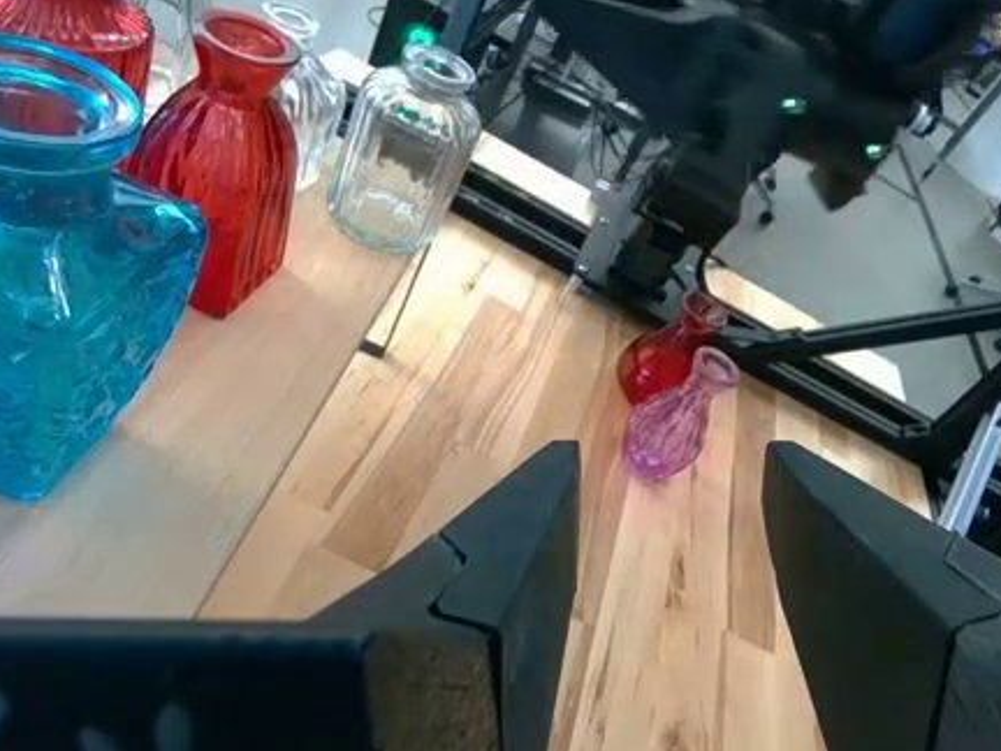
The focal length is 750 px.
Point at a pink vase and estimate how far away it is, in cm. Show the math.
Pixel: (668, 420)
Endpoints: (630, 468), (734, 365)
Size in the image = √((734 − 630)² + (468 − 365)²) = 146 px
Real size ≈ 11.3 cm
Distance from the camera = focal length × real size / size in the image = 750 × 11.3 / 146 = 58.0 cm
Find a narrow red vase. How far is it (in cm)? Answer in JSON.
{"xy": [216, 151], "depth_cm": 27.2}
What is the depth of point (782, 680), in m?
0.51
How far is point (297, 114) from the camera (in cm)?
34.9
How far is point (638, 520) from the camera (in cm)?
54.9
